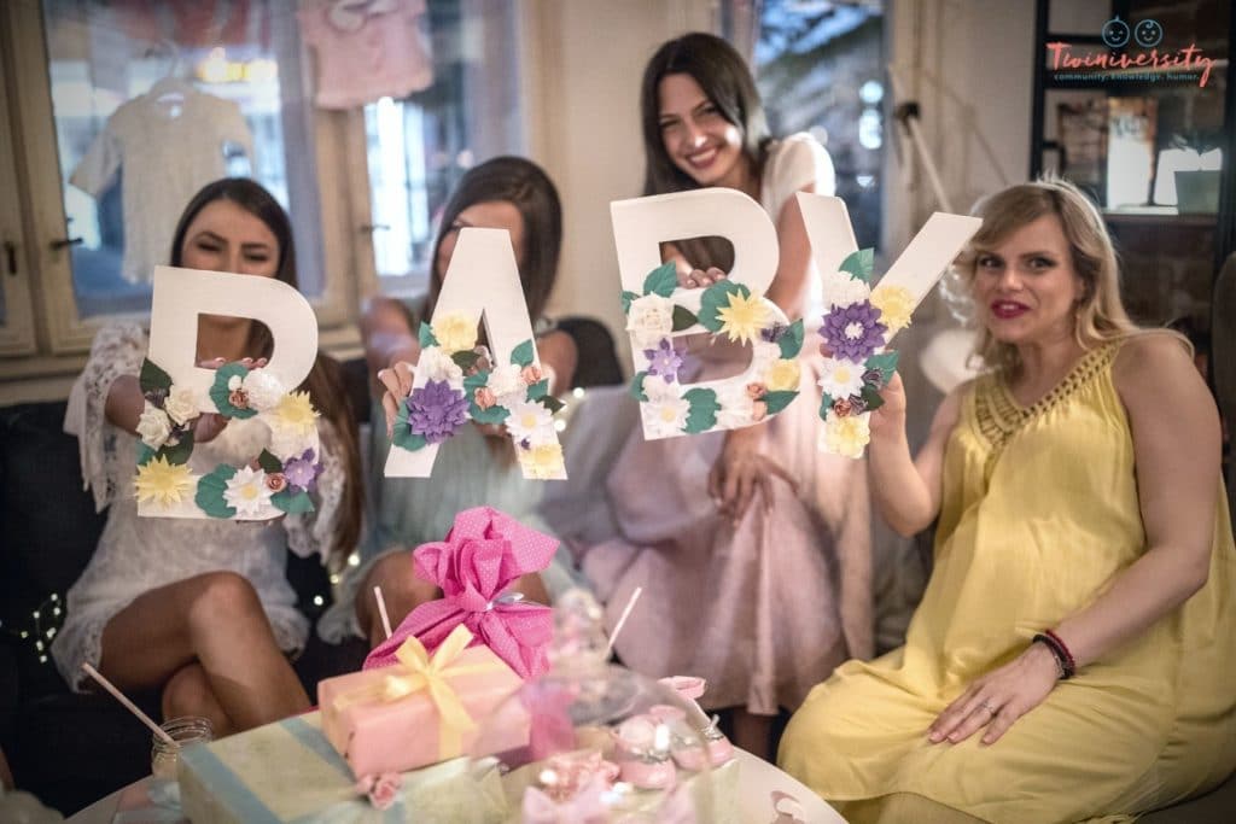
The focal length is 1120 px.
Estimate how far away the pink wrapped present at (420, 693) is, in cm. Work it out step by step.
Opposite edges: (335, 748), (507, 664)
Physical span ≈ 19.3 cm
Span in the image = sqrt((507 - 335)^2 + (748 - 664)^2) = 191 px
Depth = focal length * physical span / span in the image = 1120 * 19.3 / 191 = 113.2 cm
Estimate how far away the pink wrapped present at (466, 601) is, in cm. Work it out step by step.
Opposite edges: (364, 663), (548, 663)
Physical span ≈ 22.0 cm
Span in the image = 548 - 364 = 184 px
Depth = focal length * physical span / span in the image = 1120 * 22.0 / 184 = 133.9 cm
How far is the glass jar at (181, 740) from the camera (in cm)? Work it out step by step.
Opposite edges: (205, 719), (153, 775)
Physical span ≈ 9.5 cm
Span in the image = sqrt((205 - 153)^2 + (775 - 719)^2) = 76 px
Depth = focal length * physical span / span in the image = 1120 * 9.5 / 76 = 140.0 cm
